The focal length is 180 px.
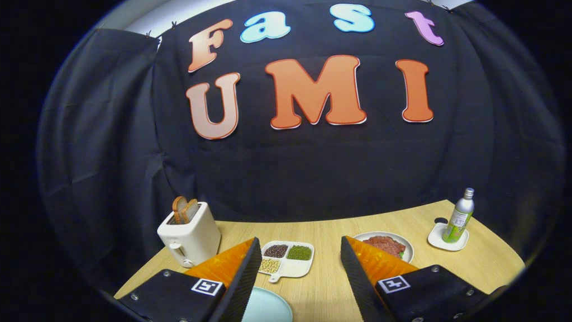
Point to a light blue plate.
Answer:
[268, 318]

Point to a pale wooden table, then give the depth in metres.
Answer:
(324, 296), 0.305 metres

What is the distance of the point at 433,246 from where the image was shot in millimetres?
360

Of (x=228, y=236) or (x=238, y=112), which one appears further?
(x=238, y=112)

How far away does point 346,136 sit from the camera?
0.69 m

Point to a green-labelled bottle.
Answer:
(460, 217)

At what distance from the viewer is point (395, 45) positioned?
518 millimetres

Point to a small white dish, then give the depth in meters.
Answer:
(438, 238), 0.375 meters

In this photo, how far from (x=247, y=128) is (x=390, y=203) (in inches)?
29.94

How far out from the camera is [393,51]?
0.53m

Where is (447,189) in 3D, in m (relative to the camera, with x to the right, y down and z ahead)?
(0.804, 0.161, 0.639)

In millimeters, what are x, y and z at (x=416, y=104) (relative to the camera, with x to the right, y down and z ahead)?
(529, -273, 579)

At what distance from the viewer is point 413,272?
61 millimetres

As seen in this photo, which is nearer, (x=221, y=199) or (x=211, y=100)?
(x=211, y=100)

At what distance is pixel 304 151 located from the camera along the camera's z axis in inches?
29.51

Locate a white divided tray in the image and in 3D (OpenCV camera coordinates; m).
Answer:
[289,260], at (0.005, 0.326, 0.454)

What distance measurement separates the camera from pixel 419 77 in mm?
536

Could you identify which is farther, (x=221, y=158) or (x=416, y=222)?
(x=221, y=158)

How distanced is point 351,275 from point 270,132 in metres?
0.71

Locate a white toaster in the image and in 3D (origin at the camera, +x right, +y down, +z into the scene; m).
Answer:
(191, 235), at (-0.250, 0.216, 0.393)

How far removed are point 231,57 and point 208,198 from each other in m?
0.85

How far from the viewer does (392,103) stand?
606 mm

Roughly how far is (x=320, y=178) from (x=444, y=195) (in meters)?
0.67
